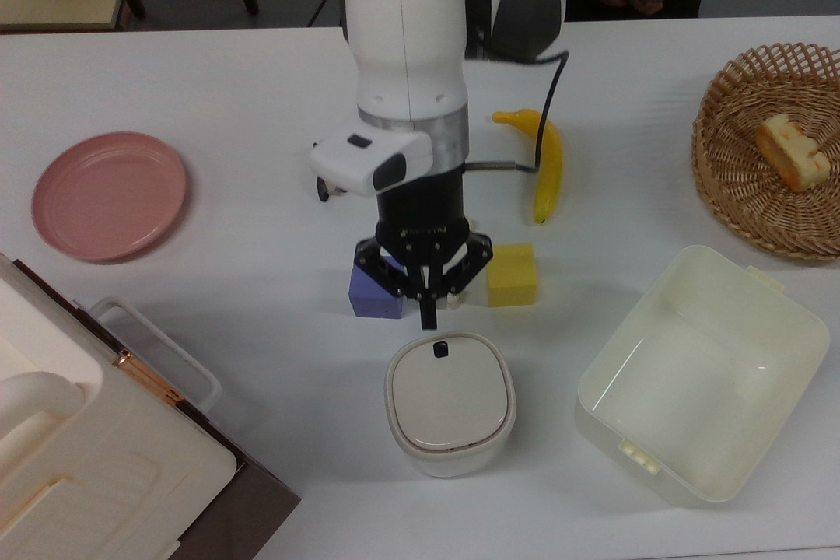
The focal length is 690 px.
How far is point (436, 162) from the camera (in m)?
0.54
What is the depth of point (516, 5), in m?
0.55
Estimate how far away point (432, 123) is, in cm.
51.8
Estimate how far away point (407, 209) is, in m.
0.57
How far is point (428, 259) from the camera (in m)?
0.63
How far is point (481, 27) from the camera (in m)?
0.56
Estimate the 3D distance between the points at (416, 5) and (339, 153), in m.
0.12
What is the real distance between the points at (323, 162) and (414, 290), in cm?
17.0
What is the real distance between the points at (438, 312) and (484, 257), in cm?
8.0
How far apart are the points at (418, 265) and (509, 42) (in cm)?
20.6
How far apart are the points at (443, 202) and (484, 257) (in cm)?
7.9
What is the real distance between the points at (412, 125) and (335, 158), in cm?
6.2
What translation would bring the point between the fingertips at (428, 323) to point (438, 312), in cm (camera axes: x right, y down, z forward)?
1.1, -1.1, -1.6
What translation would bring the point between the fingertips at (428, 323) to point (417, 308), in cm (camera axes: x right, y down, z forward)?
-0.9, -1.5, -2.0
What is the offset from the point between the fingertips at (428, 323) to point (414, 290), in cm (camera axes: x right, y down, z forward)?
-1.0, -3.3, -4.1
